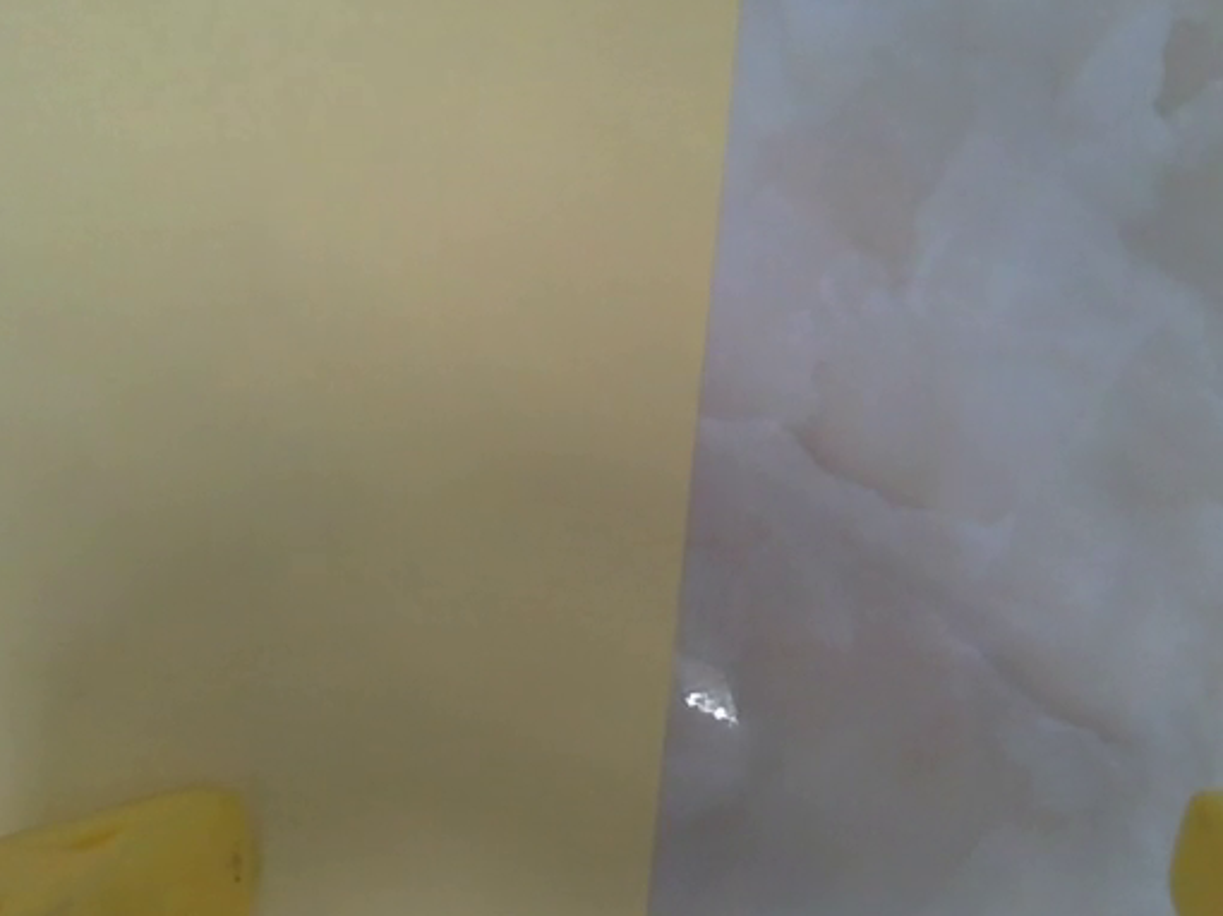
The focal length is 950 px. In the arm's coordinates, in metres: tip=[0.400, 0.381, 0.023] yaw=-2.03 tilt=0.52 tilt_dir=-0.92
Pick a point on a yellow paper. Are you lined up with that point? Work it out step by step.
Yellow paper: pixel (334, 188)
Going straight down, the gripper lands at: (688, 797)
Offset right in the image ≈ -0.037 m
Offset up in the image ≈ 0.065 m
Image right, in the arm's axes = (cos(yaw), sin(yaw)) = (cos(-2.03), sin(-2.03)) = (-0.443, -0.896)
Image up, in the arm's axes = (-sin(yaw), cos(yaw)) = (0.896, -0.443)
Move = offset right × image right + offset up × image up = -0.037 × (-0.443, -0.896) + 0.065 × (0.896, -0.443) = (0.075, 0.004) m
Goal = tip + move = (0.400, 0.381) + (0.075, 0.004) = (0.475, 0.385) m
Distance to move = √(0.075² + 0.004²) = 0.075 m
Lined up (within 0.02 m)? 0.075 ≥ 0.02, so no
